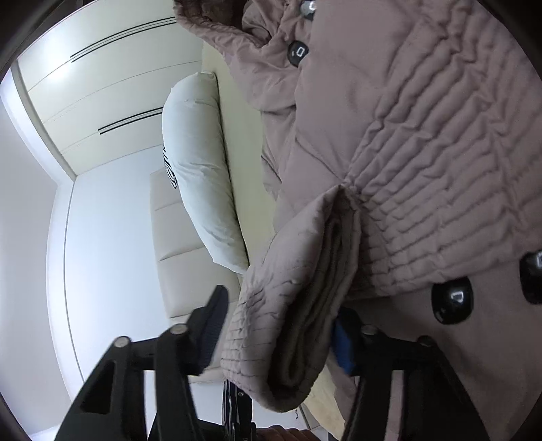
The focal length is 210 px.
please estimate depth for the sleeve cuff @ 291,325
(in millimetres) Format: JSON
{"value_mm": 85}

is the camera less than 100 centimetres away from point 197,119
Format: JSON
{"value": true}

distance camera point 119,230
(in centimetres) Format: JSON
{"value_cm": 151.6}

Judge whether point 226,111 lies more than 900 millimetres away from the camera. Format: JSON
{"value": false}

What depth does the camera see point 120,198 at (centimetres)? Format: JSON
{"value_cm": 162.0}

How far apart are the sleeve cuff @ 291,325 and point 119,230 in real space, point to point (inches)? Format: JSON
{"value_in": 77.8}

